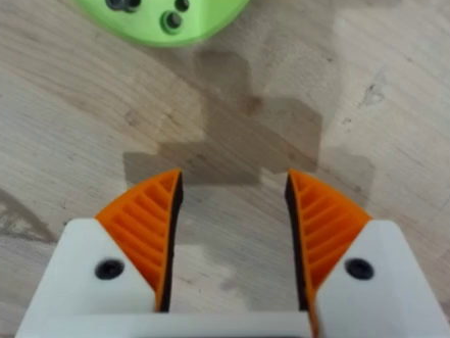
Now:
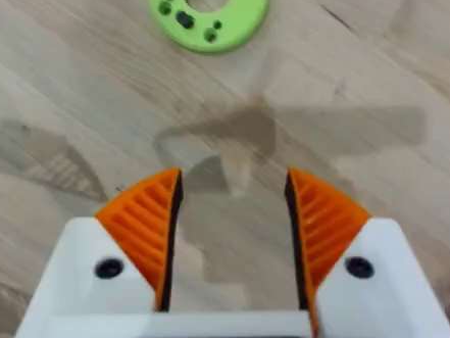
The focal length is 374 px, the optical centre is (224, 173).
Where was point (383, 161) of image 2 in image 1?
[422, 176]
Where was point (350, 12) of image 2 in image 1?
out of view
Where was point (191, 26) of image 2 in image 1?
[138, 5]
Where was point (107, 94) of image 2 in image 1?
[20, 106]
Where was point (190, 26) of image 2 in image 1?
[136, 5]
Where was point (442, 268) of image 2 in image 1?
out of view
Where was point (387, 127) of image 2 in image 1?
[435, 133]
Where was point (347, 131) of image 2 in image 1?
[379, 141]
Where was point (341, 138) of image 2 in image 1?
[369, 150]
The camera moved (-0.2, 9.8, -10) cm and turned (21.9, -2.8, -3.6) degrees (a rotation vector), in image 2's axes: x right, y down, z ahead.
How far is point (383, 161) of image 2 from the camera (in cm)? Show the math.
In image 1: (422, 176)
Lens distortion: small
Corrected for the turn = (422, 176) rotated by (-21.9, 2.8, 3.6) degrees = (460, 344)
Parallax in y = 344 - 161 = 183 px
Pixels from centre = 344 - 173 = 171 px
Depth = (focal length * move down - pixels from centre * move ahead) / parallax = (374 * 9.8 - 171 * (-10)) / 183 = (3665.2 - (-1710)) / 183 = 5375.2 / 183 = 29.4 cm
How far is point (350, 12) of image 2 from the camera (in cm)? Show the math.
In image 1: out of view, so can't triangulate
Depth ≈ 28.3 cm
